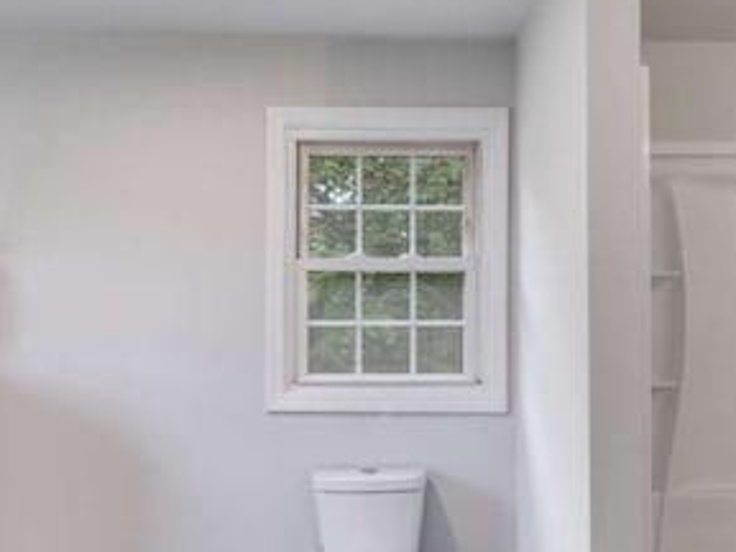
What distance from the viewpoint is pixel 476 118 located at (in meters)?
2.34

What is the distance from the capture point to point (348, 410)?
228 centimetres

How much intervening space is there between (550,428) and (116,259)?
1.49 m

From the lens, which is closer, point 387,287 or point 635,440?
point 635,440

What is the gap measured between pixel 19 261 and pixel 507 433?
1.74m

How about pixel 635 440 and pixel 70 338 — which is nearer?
pixel 635 440

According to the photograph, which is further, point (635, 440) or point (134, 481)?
point (134, 481)

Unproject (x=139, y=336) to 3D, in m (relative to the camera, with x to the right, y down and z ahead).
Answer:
(-0.77, 0.21, 2.27)

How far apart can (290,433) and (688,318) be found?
1.40m

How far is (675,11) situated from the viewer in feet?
7.00

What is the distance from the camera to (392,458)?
228 centimetres

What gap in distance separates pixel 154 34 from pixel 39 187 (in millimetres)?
645

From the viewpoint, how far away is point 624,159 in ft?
4.91

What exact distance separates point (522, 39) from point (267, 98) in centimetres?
87

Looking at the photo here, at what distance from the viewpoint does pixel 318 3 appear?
209cm

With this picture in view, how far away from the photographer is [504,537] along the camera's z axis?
7.43 ft

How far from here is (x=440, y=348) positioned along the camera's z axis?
7.86 feet

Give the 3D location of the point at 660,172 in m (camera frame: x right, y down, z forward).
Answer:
(0.99, -0.35, 2.31)

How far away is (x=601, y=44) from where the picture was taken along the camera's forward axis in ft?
4.97

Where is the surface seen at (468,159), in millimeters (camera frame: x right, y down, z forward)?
(359, -408, 2423)

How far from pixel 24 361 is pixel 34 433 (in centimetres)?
24
